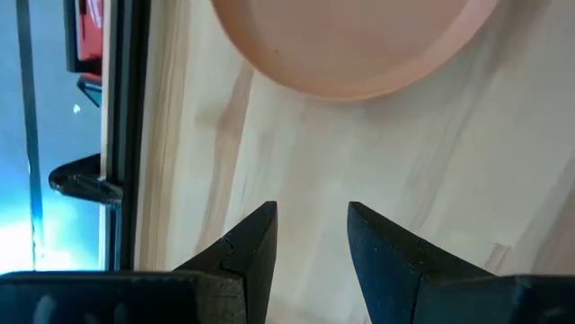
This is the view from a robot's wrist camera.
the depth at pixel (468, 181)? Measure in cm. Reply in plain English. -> Relative to the camera, pixel (468, 181) sits at a depth of 20.7 cm.
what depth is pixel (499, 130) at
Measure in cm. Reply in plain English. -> The range from the camera to pixel (499, 130) is 19.3 cm.
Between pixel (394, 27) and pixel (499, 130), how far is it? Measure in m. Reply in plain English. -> In the real scene, pixel (499, 130) and pixel (394, 27) are separated by 0.098 m, point to point.
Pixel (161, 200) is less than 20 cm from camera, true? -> No
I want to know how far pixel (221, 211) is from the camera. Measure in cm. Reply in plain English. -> From where the picture was taken, pixel (221, 211) is about 26.9 cm away.
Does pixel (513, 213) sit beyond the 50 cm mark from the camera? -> No
